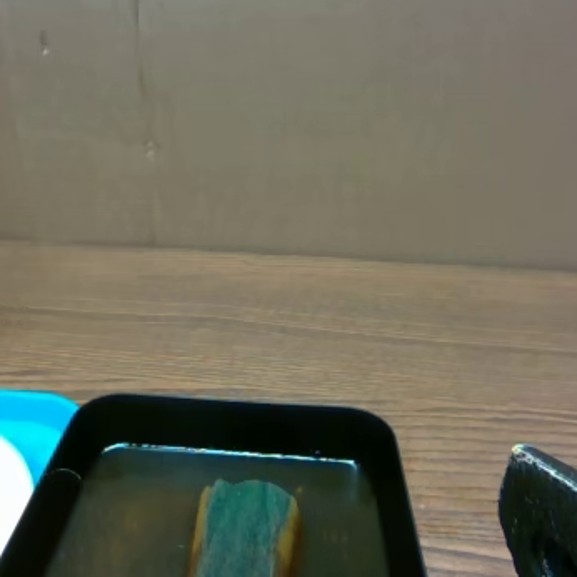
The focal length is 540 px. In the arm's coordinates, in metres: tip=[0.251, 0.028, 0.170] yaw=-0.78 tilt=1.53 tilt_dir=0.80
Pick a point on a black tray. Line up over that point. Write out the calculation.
Black tray: pixel (149, 446)
Going straight down, the gripper lands: below the image
Error right in the image ≈ -0.057 m
Error up in the image ≈ 0.187 m
Image right, in the arm's axes = (cos(yaw), sin(yaw)) = (cos(-0.78), sin(-0.78)) = (0.711, -0.703)
Image up, in the arm's axes = (-sin(yaw), cos(yaw)) = (0.703, 0.711)
Move = error right × image right + error up × image up = -0.057 × (0.711, -0.703) + 0.187 × (0.703, 0.711) = (0.091, 0.173) m
Goal = tip + move = (0.251, 0.028) + (0.091, 0.173) = (0.342, 0.201) m
Length of the move = √(0.091² + 0.173²) = 0.195 m
Lined up already (within 0.02 m)? 0.195 ≥ 0.02, so no
